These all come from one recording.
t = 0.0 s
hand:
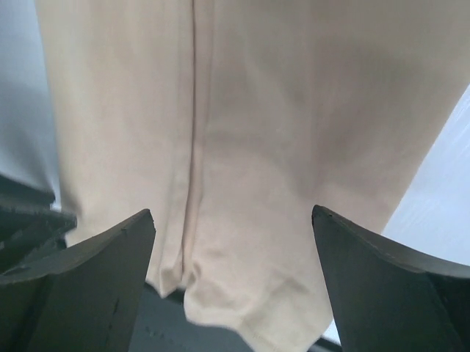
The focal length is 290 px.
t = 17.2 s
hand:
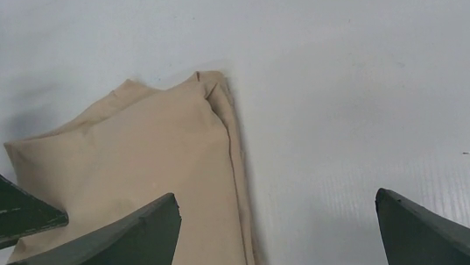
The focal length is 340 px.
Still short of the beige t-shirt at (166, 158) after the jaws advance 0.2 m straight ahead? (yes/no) no
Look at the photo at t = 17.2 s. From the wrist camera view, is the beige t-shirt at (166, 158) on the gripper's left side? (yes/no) yes
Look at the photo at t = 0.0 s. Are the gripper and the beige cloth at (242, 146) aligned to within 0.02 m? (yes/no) yes
